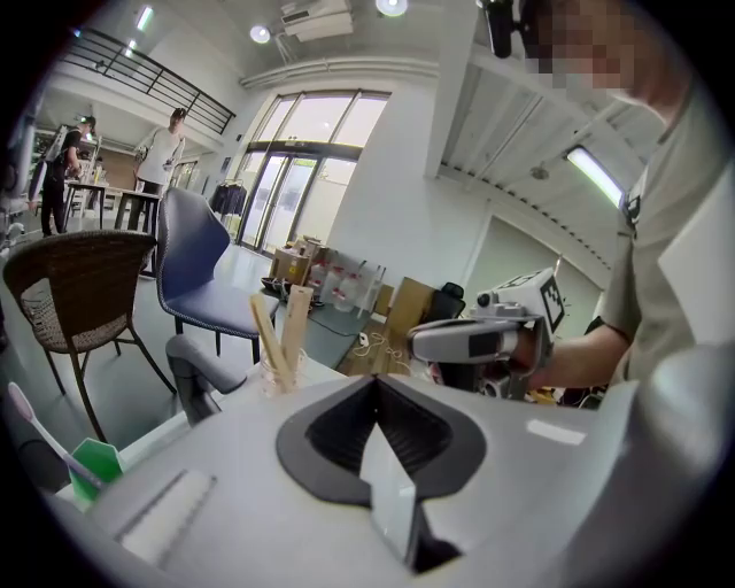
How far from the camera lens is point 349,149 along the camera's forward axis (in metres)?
2.77

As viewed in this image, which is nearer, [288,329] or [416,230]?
[288,329]

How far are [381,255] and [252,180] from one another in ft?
12.29

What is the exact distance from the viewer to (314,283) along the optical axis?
2408mm

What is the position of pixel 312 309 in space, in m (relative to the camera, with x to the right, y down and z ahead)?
(-0.681, 0.214, 1.974)

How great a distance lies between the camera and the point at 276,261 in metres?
2.24

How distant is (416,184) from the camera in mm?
2471

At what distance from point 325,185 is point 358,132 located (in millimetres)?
1322

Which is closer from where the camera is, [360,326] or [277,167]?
[360,326]

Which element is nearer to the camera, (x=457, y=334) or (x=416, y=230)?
(x=457, y=334)

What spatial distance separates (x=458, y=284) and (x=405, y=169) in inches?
81.05

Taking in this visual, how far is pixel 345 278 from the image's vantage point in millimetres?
2328

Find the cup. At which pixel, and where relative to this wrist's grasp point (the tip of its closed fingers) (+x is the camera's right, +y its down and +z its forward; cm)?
[278,371], offset (-17.8, 9.4, 17.0)

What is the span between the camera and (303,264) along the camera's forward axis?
2295mm

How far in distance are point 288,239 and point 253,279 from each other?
4.494 feet

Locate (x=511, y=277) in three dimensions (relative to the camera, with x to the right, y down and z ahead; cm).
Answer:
(240.1, -24.1, 247.3)

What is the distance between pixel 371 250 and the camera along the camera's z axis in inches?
107.48

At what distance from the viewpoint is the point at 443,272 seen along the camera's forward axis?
2589mm
